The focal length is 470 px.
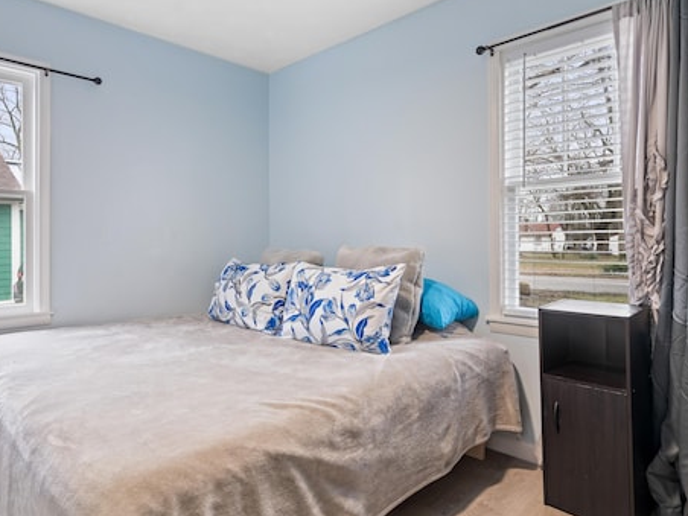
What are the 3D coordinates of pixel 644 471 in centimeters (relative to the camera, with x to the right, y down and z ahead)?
(115, 82, 200)

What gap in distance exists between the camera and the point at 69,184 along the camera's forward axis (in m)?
2.67

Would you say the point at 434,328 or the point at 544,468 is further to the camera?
the point at 434,328

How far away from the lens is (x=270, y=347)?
2248mm

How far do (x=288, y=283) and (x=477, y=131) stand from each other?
1.35 meters

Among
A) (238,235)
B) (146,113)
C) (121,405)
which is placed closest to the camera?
(121,405)

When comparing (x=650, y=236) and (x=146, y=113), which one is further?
(x=146, y=113)

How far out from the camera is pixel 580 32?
7.59 feet

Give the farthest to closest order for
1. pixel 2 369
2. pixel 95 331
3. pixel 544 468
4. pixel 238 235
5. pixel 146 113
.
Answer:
pixel 238 235 → pixel 146 113 → pixel 95 331 → pixel 544 468 → pixel 2 369

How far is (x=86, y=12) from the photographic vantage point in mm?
2653

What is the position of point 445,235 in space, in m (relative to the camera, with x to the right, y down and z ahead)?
(0.57, -0.14, 2.78)

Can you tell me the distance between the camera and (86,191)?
108 inches

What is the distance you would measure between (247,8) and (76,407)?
7.80 feet

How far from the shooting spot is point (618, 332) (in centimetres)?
216

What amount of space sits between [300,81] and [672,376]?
2887mm

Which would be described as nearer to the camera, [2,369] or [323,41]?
[2,369]

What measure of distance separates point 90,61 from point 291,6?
4.28ft

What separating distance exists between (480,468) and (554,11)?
2270 millimetres

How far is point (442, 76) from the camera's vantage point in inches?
108

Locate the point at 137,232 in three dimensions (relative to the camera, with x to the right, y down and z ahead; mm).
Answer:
(-1390, -174, 3012)

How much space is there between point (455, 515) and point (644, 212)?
1.45 meters

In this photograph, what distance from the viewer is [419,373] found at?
1906mm

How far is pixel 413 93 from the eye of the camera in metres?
2.88
